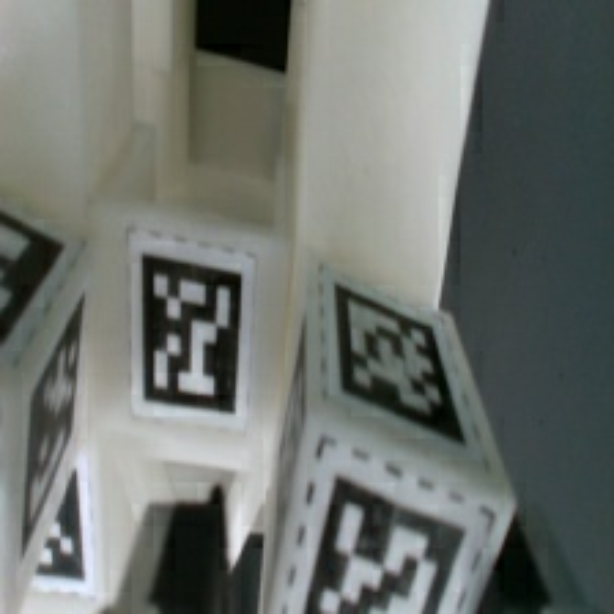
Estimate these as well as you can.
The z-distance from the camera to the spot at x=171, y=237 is 10 centimeters.
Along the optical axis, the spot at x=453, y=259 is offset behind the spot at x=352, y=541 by 13 centimeters.
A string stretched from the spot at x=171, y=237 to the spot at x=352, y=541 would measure 5 centimeters.
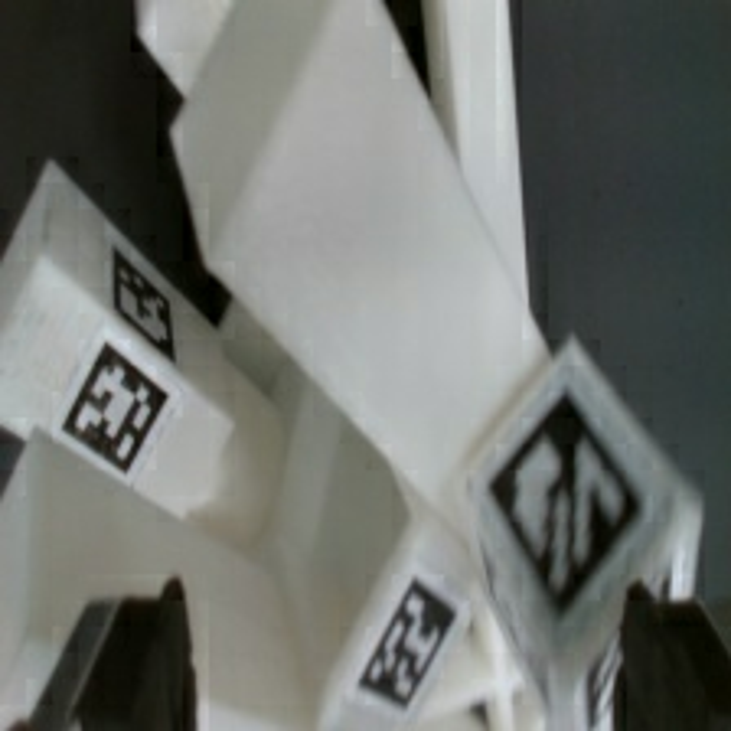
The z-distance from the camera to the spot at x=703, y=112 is 22 centimeters.
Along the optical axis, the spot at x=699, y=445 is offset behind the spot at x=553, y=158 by 3 centimeters.
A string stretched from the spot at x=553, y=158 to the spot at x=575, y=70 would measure 2 centimeters.
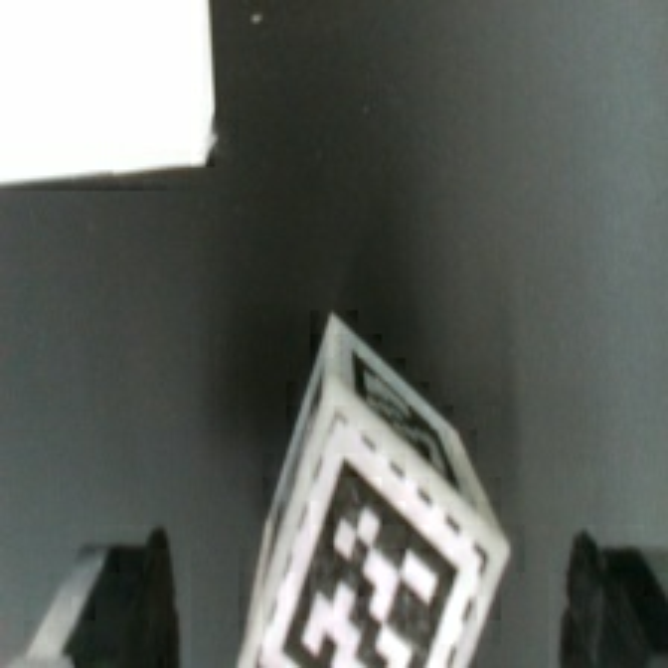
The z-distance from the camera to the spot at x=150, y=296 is 10 centimeters.
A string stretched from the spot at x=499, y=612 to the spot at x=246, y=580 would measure 6 centimeters.
